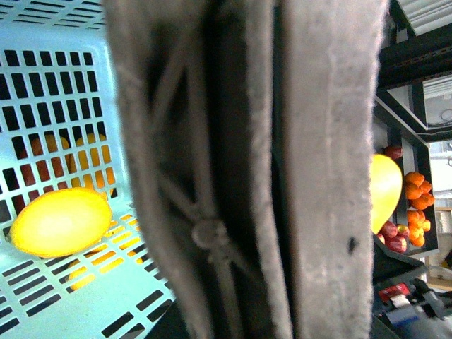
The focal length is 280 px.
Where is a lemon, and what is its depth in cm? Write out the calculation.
Location: (60, 222)
Endpoints: (53, 191), (67, 255)
Size in the image = √((67 - 53)² + (255 - 191)²) = 66 px
Real size ≈ 6.0 cm
Depth = focal length × real size / size in the image = 280 × 6.0 / 66 = 25.5 cm
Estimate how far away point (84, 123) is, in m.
0.30
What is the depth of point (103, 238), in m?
0.30
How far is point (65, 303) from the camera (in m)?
0.23
